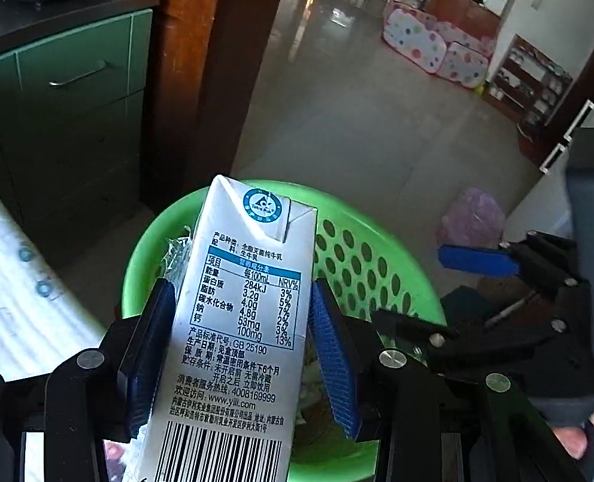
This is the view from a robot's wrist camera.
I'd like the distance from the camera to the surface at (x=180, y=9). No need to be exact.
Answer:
0.7 meters.
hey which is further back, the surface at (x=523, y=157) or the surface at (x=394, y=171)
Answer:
The surface at (x=523, y=157).
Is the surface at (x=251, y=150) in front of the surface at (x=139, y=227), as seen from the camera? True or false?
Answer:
False.
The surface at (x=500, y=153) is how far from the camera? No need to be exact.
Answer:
2.6 meters.
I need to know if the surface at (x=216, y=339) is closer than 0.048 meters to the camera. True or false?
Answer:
False.
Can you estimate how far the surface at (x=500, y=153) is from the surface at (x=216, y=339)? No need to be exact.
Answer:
3.0 meters.
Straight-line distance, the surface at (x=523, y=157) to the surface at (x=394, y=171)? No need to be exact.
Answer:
1.8 meters.
